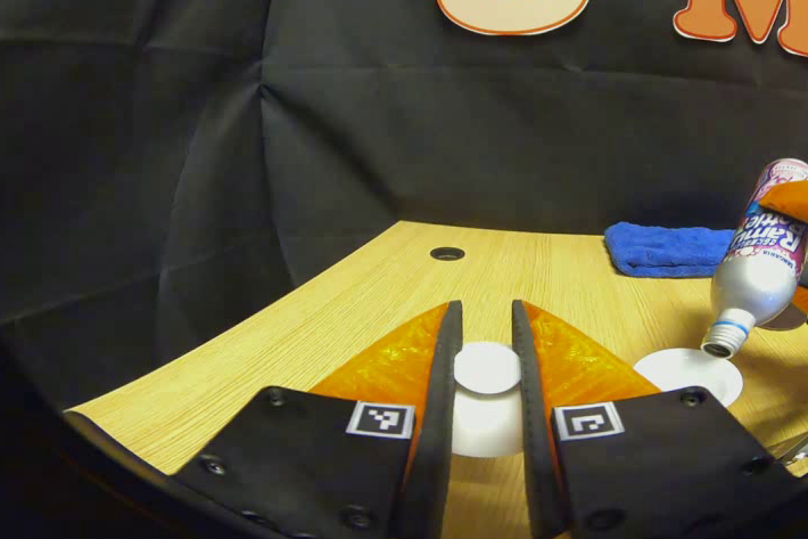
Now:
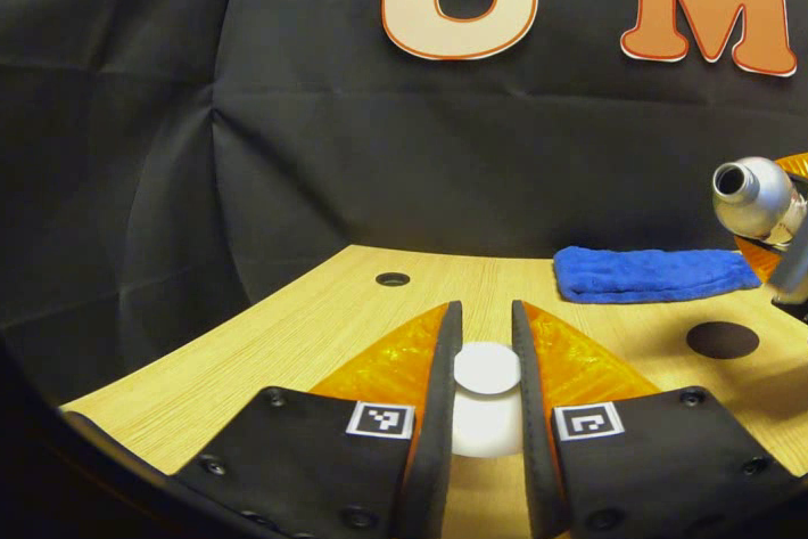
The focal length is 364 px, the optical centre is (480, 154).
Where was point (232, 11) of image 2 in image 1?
out of view
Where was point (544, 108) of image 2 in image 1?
[600, 85]
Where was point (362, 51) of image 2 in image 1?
[416, 27]
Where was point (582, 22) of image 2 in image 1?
[635, 1]
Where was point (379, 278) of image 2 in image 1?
[434, 253]
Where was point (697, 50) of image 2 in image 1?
[745, 32]
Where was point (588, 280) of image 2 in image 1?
[643, 254]
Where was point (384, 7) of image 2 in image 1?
out of view
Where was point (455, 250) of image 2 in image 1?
[508, 226]
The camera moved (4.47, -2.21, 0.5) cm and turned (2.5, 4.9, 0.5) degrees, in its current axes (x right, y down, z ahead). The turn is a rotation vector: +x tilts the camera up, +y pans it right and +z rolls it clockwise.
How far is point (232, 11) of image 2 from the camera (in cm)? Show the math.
In image 1: out of view, so can't triangulate
Estimated depth ≈ 56.6 cm
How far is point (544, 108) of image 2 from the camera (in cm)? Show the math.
In image 1: (600, 85)
Lens distortion: too large to triangulate
Estimated depth ≈ 60.5 cm
